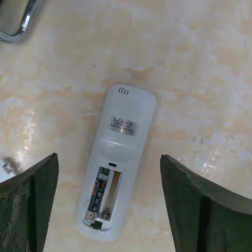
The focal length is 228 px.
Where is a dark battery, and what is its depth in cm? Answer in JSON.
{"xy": [98, 194], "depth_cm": 20.0}
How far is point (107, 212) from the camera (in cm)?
20.0
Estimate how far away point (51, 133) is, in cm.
22.3
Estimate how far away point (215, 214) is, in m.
0.071
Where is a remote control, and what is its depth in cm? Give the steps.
Pixel: (118, 163)
Opposite edges: (90, 156), (137, 169)
Size in the image = sqrt((137 - 90)^2 + (169 - 156)^2) = 49 px
Real size: about 4.4 cm
Depth = focal length * real size / size in the image = 228 * 4.4 / 49 = 20.5 cm
